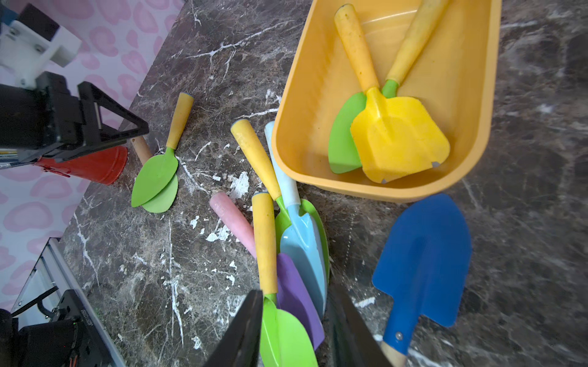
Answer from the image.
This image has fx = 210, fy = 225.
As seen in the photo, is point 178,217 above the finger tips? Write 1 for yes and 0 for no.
1

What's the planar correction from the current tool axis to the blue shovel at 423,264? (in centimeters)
11.0 to the right, 4.5 down

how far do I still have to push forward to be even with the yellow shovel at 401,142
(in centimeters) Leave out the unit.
12.9

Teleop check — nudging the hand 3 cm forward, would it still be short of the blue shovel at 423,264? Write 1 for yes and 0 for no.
1

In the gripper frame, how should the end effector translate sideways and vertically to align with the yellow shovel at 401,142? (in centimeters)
10.2 to the right, 3.4 up

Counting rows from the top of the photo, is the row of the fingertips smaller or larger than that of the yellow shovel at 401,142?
larger

